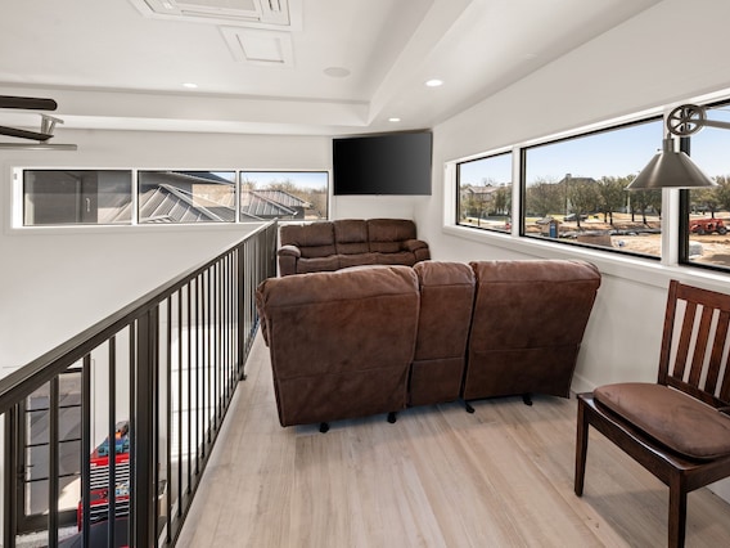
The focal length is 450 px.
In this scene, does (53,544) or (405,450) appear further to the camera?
(405,450)

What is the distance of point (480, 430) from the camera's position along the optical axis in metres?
2.36

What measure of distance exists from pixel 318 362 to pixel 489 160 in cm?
353

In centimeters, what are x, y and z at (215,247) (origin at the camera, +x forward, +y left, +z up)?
(646, 212, 37)

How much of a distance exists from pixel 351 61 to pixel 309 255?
2.83m

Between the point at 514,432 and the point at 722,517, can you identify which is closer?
the point at 722,517

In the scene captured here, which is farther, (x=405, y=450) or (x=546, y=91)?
(x=546, y=91)

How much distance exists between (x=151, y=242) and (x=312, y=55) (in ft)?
12.2

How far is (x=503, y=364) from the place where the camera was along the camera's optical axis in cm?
250

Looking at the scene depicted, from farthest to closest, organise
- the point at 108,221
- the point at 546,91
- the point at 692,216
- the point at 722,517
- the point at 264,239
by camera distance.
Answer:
the point at 108,221 → the point at 264,239 → the point at 546,91 → the point at 692,216 → the point at 722,517

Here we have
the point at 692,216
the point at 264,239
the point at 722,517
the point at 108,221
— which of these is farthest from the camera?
the point at 108,221

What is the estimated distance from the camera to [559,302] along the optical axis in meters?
2.36

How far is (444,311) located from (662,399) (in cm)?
100

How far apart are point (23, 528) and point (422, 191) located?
6.20 m

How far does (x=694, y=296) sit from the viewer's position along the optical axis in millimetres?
1780

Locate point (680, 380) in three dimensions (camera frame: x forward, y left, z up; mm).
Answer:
(1799, -1306, -439)

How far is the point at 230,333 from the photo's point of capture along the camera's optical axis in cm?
317

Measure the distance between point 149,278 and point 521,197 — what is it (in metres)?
4.95

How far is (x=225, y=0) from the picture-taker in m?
2.84

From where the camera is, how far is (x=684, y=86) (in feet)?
6.85

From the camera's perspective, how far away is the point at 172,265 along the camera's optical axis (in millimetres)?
6290

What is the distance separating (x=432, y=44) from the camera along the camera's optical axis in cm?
281

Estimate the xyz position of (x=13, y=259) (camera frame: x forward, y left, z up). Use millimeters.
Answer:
(6022, 4565, 192)
